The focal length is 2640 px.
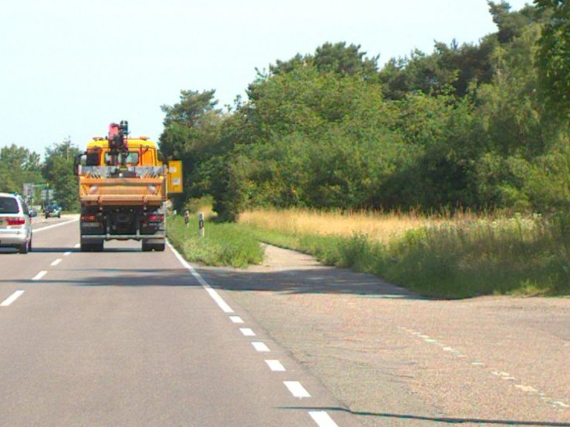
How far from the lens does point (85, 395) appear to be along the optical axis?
19.9 meters

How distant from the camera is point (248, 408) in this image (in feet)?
61.2

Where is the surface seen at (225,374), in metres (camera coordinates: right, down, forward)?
(-0.50, 1.34, 22.11)

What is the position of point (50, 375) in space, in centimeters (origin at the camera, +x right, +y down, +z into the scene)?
(-196, 135, 2201)

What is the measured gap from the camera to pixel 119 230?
7562 centimetres

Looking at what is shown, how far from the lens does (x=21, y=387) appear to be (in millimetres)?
20790

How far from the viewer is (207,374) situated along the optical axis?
72.5 feet

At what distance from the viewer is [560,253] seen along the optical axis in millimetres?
51727

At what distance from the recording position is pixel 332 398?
19955mm

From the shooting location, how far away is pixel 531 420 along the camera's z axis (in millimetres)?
18798

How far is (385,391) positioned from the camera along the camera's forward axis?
20.7 metres
